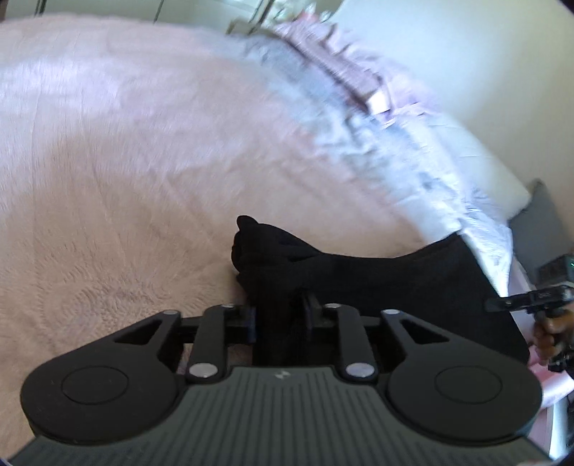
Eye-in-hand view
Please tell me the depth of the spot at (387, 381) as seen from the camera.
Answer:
0.058 meters
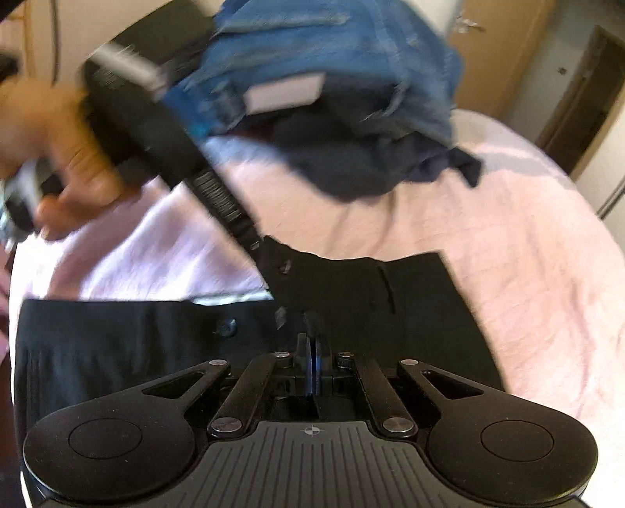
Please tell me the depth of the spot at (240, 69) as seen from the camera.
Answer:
0.230 meters
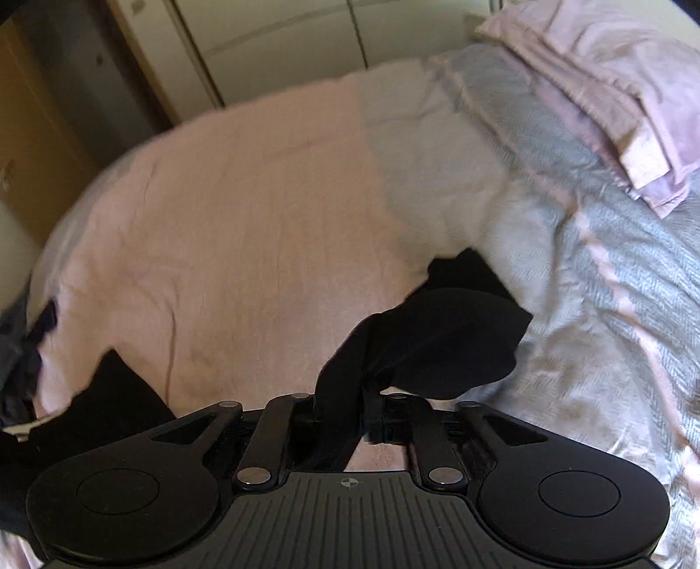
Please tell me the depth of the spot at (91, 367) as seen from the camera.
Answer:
0.320 meters
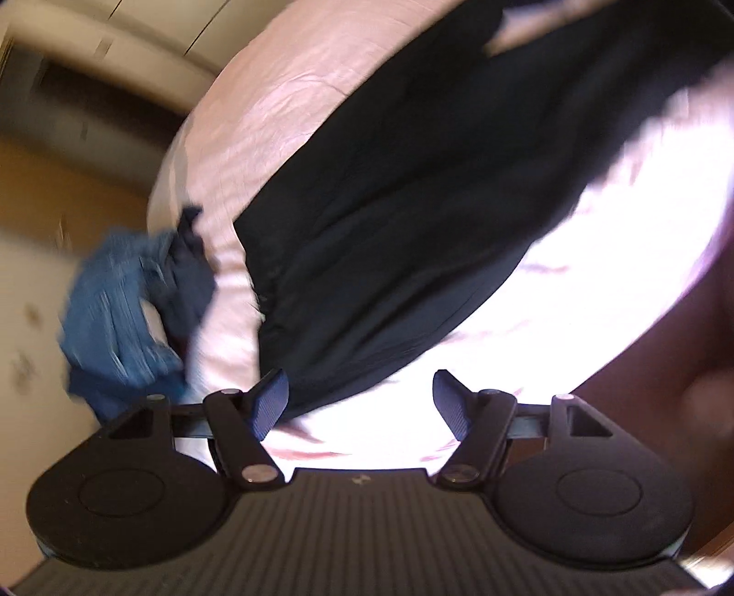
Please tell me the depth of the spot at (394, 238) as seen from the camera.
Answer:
0.312 meters
